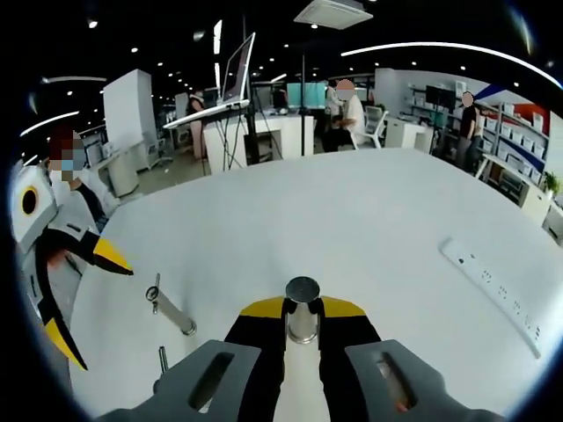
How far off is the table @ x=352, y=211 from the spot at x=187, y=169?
3256 mm

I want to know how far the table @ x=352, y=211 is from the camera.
292 mm

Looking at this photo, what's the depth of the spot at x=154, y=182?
2446 mm

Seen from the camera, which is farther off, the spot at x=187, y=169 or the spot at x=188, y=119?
the spot at x=187, y=169

